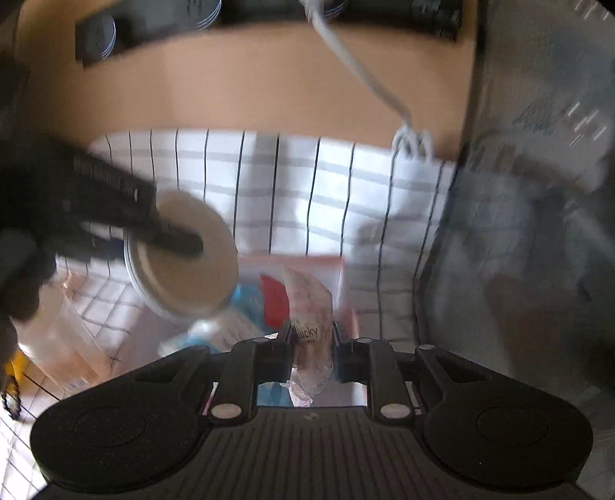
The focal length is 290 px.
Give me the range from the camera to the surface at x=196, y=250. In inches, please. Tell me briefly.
The depth of the surface at x=196, y=250 is 6.9 inches.
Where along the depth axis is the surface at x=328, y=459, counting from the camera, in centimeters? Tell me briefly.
Measured from the camera, the surface at x=328, y=459 is 4.3 centimeters away.
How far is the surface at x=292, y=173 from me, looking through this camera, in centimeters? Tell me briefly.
Relative to the camera, the surface at x=292, y=173 sits at a depth of 32.6 centimeters.
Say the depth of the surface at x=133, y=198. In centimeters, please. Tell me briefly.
Looking through the camera, the surface at x=133, y=198 is about 10.7 centimeters away.
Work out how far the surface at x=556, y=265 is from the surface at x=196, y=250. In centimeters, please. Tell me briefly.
The real-world distance between the surface at x=556, y=265 and the surface at x=196, y=250 is approximately 22.9 centimeters.
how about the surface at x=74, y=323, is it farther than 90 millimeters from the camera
Yes
